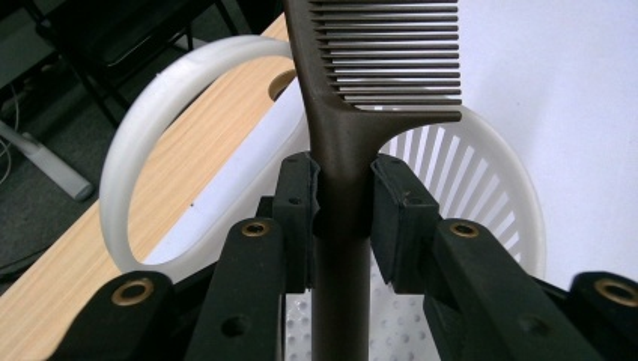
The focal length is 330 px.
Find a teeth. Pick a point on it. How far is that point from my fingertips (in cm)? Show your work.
Where the fingertips would meet: at (348, 186), depth ≈ 11.2 cm
Teeth: at (388, 47), depth ≈ 10.0 cm
Ahead = object depth − fingertip depth = 10.0 − 11.2 = -1.2 cm
Right of the fingertips ≈ 1.2 cm
Down from the fingertips ≈ -4.3 cm
Total distance = √(ahead² + right² + down²) = √((-1.2)² + 1.2² + (-4.3)²) = 4.6 cm
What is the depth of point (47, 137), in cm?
133.1
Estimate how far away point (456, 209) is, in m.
0.20
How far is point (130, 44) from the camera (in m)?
0.83
